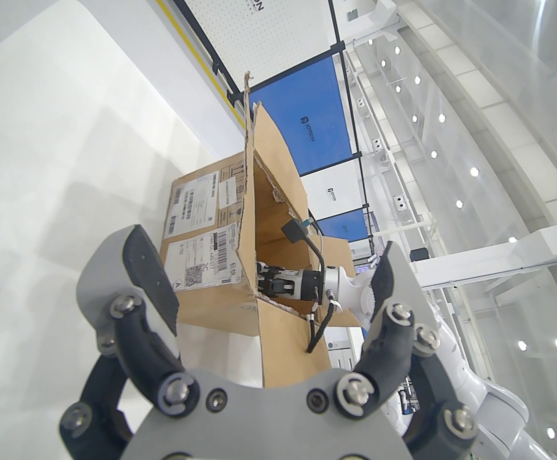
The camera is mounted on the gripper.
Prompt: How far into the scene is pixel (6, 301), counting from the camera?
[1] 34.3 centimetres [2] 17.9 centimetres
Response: [2]

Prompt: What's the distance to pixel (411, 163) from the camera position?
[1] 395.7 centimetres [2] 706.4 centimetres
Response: [2]

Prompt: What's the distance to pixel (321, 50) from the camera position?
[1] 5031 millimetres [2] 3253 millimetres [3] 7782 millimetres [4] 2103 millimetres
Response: [4]

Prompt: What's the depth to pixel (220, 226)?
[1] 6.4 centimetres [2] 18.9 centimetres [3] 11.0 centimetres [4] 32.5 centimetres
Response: [4]

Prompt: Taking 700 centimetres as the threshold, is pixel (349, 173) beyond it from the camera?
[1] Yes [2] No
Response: [2]

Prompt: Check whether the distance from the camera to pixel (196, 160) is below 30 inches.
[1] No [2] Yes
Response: [2]

